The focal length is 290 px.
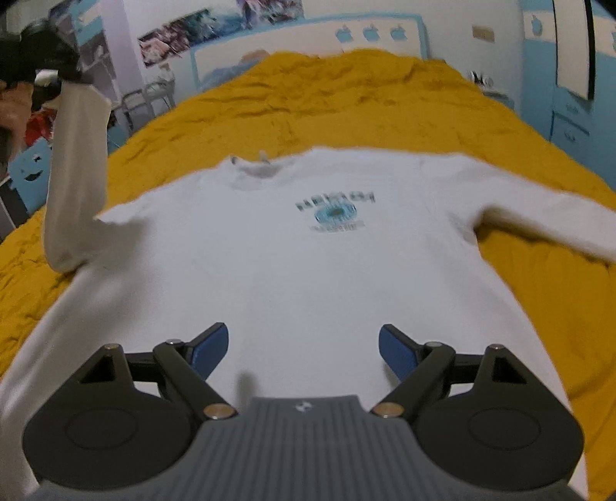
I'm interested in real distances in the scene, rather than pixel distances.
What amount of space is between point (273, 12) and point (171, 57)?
2.691 feet

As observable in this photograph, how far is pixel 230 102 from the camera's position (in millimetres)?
1134

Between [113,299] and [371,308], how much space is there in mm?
253

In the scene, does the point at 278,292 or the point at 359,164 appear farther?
the point at 359,164

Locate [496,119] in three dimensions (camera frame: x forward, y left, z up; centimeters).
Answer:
(59.4, -52.0, 38.1)

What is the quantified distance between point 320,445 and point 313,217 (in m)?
0.280

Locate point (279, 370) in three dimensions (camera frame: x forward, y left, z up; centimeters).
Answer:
(16.9, 1.7, -7.0)

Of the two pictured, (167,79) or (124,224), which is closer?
(124,224)

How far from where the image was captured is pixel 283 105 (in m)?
1.008

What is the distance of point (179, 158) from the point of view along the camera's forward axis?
0.670 metres

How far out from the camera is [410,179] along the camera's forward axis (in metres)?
0.352

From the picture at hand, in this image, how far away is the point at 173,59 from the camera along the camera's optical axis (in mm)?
1549

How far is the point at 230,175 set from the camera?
45.6cm

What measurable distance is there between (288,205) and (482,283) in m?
0.237

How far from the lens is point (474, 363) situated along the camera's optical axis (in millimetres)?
79

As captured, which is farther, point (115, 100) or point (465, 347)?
point (115, 100)

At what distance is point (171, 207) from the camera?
0.407m

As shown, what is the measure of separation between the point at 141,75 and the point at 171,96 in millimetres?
430

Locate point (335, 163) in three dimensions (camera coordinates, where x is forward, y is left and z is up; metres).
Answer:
(0.424, -0.043, 0.145)

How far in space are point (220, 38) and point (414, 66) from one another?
4.219 ft

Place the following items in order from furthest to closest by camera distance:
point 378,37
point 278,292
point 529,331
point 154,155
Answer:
point 378,37
point 154,155
point 278,292
point 529,331

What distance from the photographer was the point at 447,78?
98.5 cm

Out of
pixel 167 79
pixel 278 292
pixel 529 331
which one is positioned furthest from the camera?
pixel 167 79
